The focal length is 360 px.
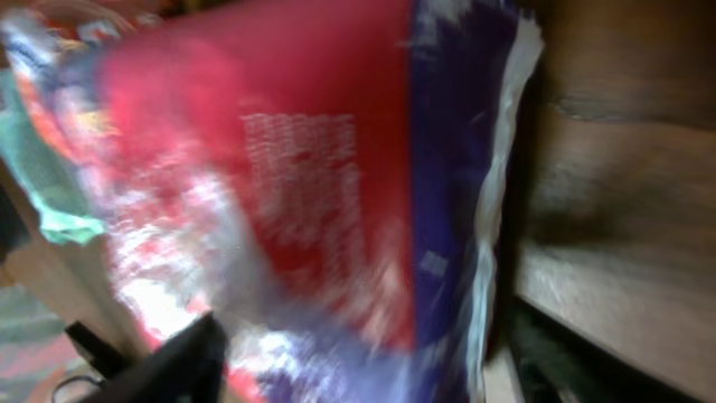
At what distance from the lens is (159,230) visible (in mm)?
79

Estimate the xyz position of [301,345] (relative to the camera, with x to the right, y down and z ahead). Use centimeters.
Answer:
(-1.1, 3.0, 7.5)

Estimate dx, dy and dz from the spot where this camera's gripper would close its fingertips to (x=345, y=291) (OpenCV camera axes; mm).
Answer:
(-2, -18, -28)

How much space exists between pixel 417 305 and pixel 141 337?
0.439 metres

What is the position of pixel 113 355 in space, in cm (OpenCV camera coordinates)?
(-35.6, 22.9, 53.0)

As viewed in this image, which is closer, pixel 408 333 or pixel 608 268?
pixel 408 333

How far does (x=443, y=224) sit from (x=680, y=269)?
0.220 ft

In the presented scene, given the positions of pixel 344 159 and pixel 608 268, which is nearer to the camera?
pixel 344 159

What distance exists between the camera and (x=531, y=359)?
0.077 meters

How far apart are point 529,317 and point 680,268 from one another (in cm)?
4.0

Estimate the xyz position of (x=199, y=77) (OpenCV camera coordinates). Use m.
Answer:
(-0.028, -0.022, 0.065)

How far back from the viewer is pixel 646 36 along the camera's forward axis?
70 millimetres

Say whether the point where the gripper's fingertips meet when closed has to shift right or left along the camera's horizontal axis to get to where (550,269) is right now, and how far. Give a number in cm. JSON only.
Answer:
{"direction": "right", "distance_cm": 5.6}

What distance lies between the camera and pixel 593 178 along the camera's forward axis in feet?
0.284

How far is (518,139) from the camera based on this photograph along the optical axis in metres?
0.092

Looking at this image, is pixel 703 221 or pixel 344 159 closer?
pixel 344 159

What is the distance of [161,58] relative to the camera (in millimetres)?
69

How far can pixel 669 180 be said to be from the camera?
7.9cm

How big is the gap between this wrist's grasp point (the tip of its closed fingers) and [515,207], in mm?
56

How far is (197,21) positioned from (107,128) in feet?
0.108

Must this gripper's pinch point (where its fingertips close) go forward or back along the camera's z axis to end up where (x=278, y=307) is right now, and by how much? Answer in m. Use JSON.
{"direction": "back", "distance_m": 0.022}

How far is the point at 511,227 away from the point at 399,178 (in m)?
0.060

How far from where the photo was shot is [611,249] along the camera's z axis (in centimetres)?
9.2

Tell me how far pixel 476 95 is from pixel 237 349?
73 millimetres

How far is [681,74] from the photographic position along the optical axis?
70 millimetres
